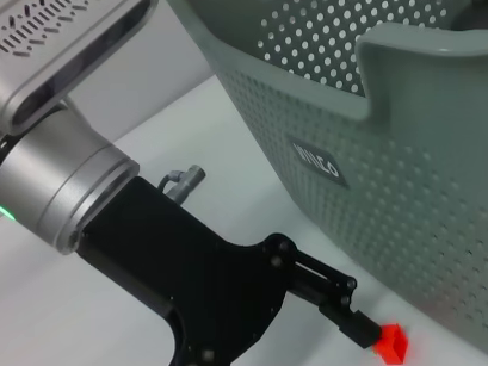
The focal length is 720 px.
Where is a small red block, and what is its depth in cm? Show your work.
Location: (391, 342)
Opposite edges: (390, 323), (390, 365)
Apparent size = 365 - 323 = 42 px
Physical size ≈ 2.2 cm
Depth = focal length × physical size / apparent size = 720 × 2.2 / 42 = 37.7 cm
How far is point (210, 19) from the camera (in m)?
0.47
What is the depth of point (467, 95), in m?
0.20
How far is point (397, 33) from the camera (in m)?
0.21
